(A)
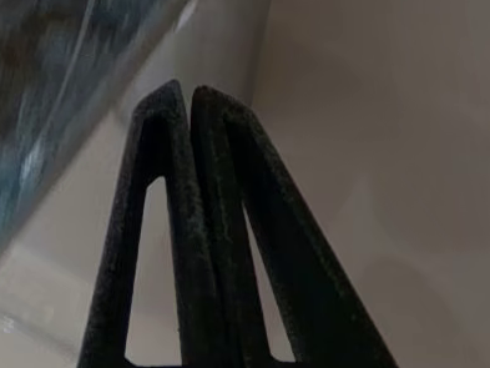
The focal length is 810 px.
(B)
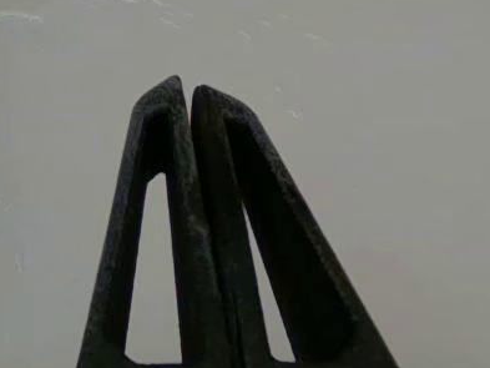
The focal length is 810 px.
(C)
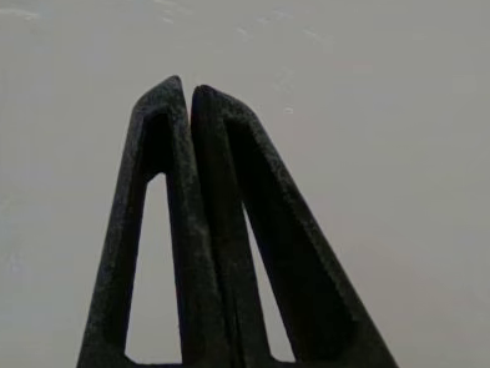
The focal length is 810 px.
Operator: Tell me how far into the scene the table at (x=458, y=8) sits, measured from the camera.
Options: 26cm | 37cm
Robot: 26cm
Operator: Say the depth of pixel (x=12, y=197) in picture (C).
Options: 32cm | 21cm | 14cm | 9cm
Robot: 21cm
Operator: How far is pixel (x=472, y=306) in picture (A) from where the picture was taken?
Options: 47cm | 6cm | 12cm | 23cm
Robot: 23cm
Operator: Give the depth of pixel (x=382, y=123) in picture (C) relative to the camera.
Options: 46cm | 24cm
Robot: 24cm
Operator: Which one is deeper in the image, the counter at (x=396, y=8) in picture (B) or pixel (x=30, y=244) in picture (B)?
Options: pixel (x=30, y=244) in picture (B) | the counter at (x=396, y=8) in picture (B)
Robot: the counter at (x=396, y=8) in picture (B)
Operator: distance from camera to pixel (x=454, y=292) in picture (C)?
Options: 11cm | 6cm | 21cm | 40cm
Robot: 21cm
